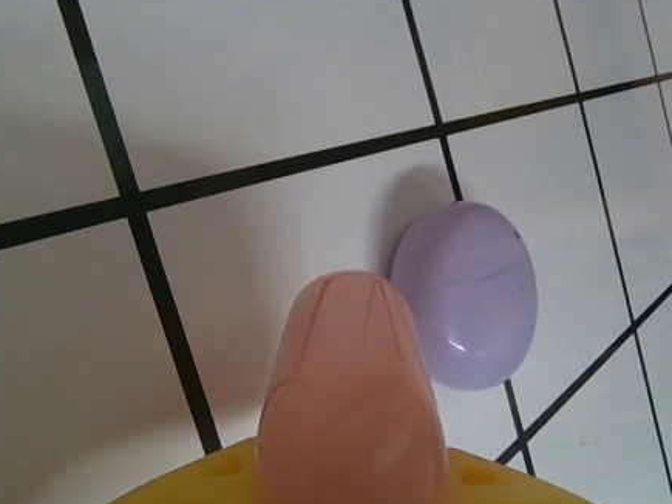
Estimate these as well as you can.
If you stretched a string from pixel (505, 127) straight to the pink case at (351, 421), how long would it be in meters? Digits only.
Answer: 0.166
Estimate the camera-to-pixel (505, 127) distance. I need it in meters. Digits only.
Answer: 0.206
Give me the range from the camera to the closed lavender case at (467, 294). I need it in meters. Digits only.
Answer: 0.148
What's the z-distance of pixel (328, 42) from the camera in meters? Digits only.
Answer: 0.154
